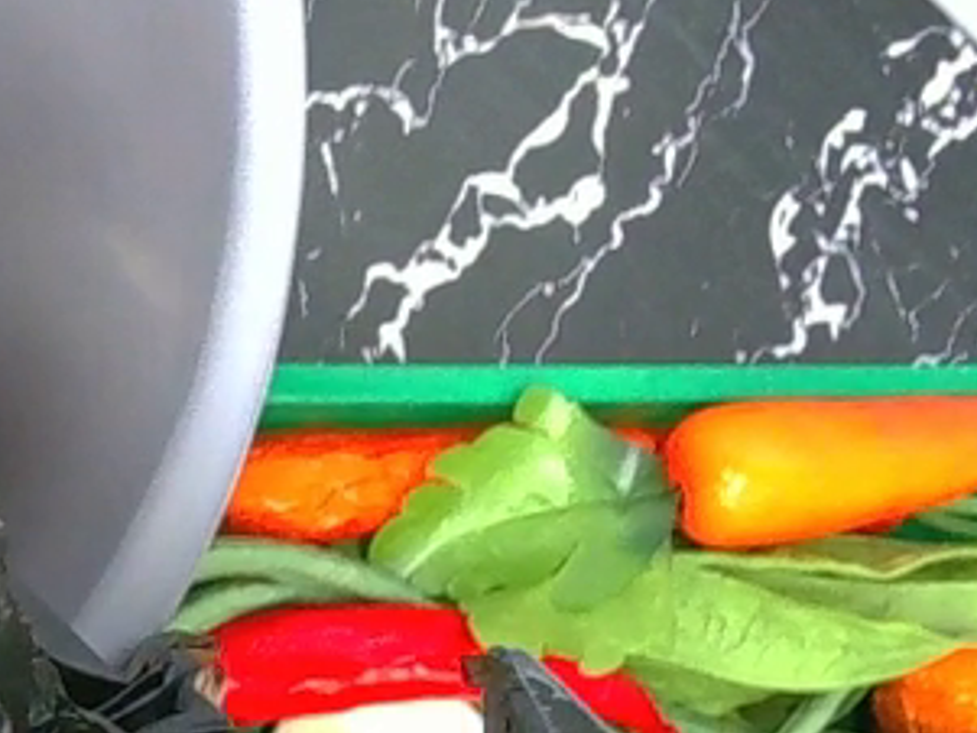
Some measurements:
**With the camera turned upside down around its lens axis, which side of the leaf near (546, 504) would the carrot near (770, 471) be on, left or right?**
Left

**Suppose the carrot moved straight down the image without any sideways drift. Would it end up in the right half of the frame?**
Yes

